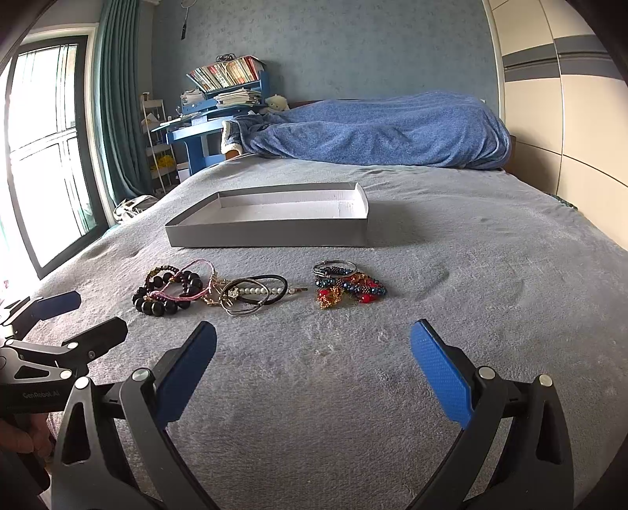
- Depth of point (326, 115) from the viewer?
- The depth is 114.2cm.
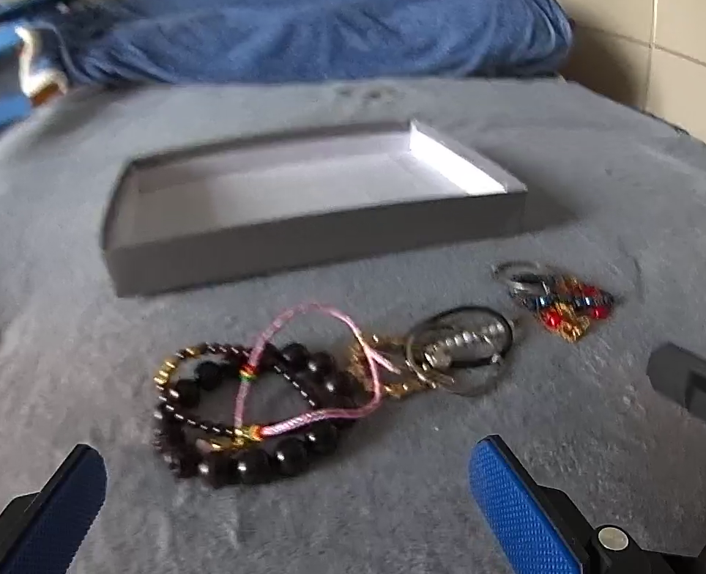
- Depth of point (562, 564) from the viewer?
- The depth is 6.3cm.
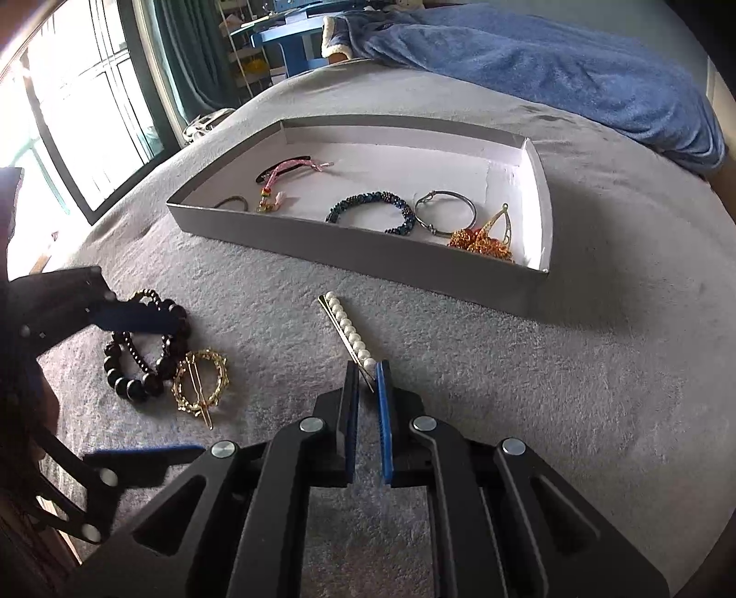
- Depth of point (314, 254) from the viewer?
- The depth is 17.2cm.
